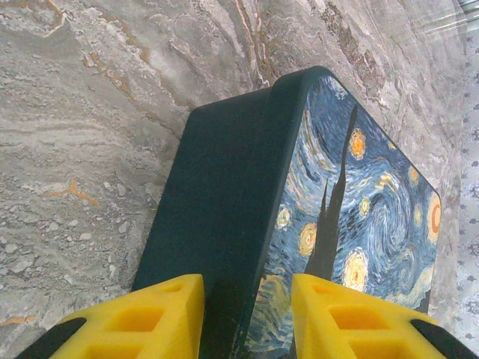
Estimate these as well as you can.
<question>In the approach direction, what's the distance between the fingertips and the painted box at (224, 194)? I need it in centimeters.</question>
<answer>roughly 2.4 cm</answer>
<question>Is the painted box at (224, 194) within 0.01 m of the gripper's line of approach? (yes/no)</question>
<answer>no</answer>
